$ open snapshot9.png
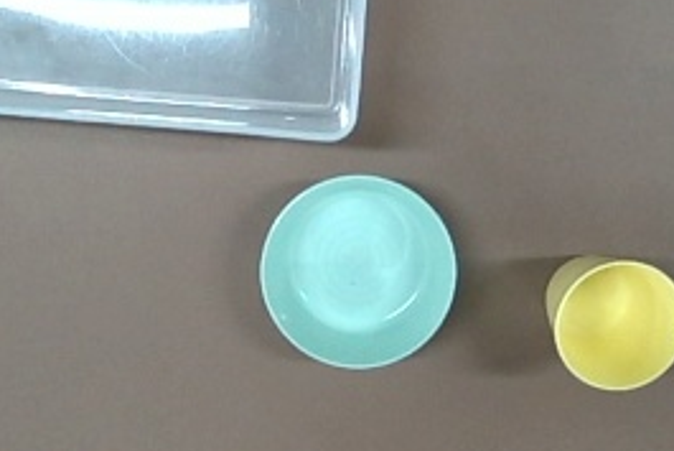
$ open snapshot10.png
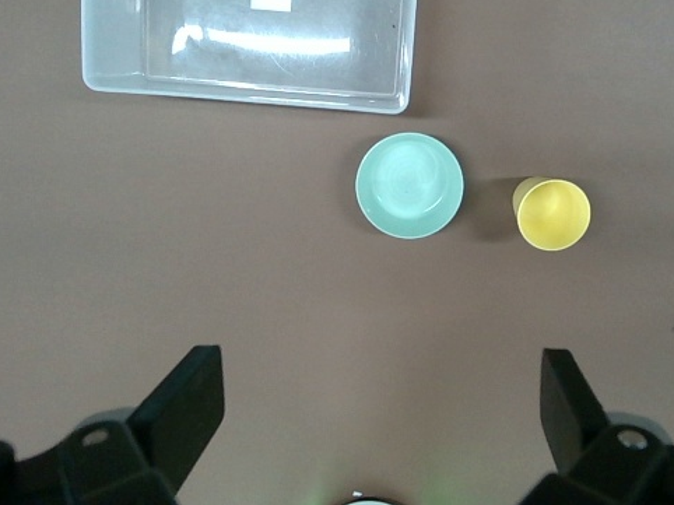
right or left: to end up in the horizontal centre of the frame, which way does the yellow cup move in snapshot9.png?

left

